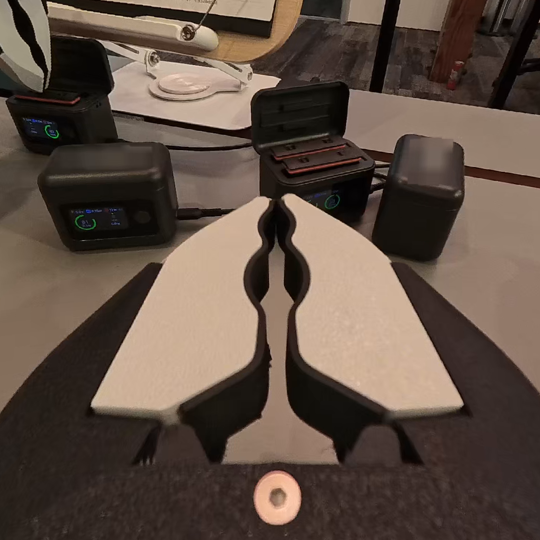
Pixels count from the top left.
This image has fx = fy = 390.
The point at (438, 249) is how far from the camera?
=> 25.4 cm
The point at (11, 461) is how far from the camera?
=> 6.1 cm
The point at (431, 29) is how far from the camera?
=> 324.4 cm
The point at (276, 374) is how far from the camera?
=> 20.9 cm
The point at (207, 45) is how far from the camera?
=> 29.3 cm
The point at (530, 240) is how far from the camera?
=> 28.6 cm
